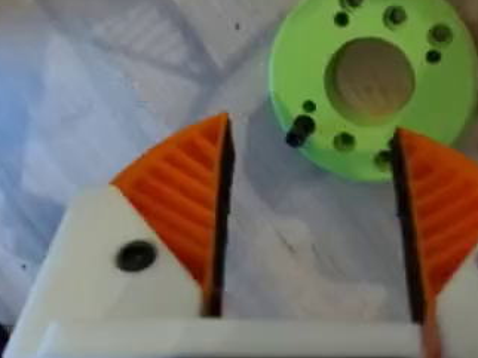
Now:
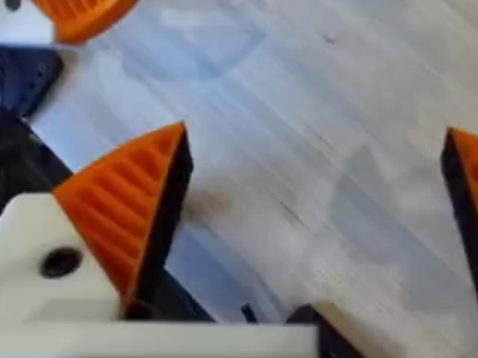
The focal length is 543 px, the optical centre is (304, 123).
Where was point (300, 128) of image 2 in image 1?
hidden
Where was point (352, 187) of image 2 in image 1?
out of view
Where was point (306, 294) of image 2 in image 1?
out of view
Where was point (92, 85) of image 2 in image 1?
out of view
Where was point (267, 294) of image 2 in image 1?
out of view
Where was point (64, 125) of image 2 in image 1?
out of view
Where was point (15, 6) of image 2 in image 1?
out of view
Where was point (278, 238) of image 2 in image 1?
out of view
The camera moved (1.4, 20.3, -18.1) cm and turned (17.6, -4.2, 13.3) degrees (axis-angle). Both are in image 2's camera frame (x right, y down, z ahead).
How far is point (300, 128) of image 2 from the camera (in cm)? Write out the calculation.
Match in image 1: hidden, so can't triangulate
Estimated depth ~ 43.2 cm
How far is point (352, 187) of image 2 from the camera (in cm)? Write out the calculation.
Match in image 1: out of view, so can't triangulate
Estimated depth ~ 42.1 cm
